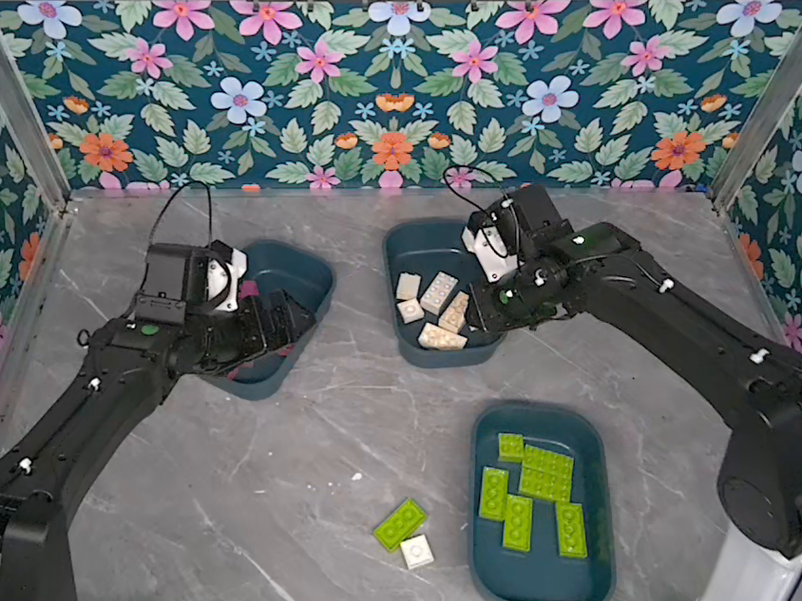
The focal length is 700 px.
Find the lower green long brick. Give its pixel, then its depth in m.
(409, 516), 0.870 m
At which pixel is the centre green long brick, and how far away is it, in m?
(495, 492), 0.884 m
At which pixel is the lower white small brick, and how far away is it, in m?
(416, 552), 0.837 m
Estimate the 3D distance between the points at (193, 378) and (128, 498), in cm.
17.9
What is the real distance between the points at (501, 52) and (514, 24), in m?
0.049
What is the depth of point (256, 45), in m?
1.039
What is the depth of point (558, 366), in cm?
101.6
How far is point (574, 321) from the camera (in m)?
1.064
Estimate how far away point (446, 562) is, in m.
0.835
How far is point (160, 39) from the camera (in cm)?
102.9
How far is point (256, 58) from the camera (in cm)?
105.5
